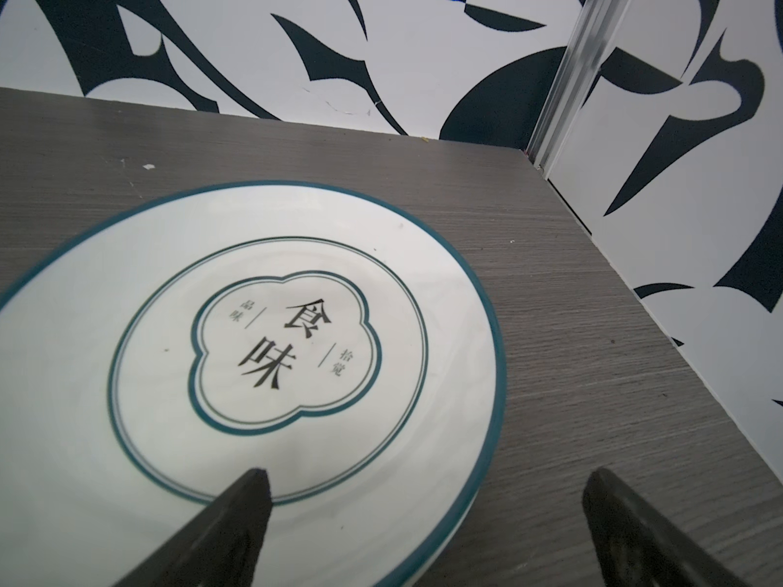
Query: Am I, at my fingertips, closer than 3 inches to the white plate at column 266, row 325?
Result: No
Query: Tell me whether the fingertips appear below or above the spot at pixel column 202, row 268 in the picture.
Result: Below
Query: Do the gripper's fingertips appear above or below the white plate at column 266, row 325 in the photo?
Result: Below
